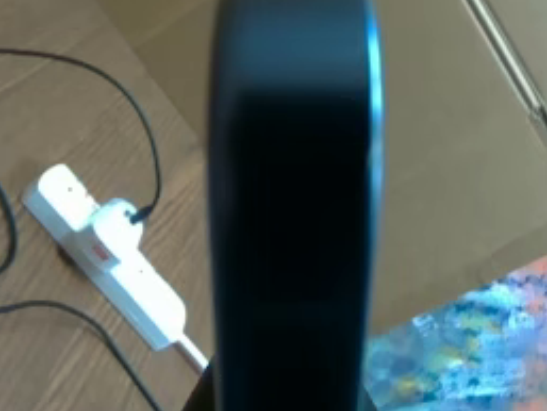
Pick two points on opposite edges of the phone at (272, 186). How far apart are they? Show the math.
Physical size ≈ 1.2 cm
Edge pixels: (209, 186), (379, 186)
Apparent size = 379 − 209 = 170 px
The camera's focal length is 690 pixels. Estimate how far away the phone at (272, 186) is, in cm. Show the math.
Distance = focal length × physical size / apparent size = 690 × 1.2 / 170 = 4.9 cm
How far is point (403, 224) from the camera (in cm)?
105.7
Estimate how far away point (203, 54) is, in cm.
99.0
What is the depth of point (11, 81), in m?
0.711
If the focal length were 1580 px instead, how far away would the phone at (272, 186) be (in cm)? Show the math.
Distance = focal length × physical size / apparent size = 1580 × 1.2 / 170 = 11.2 cm
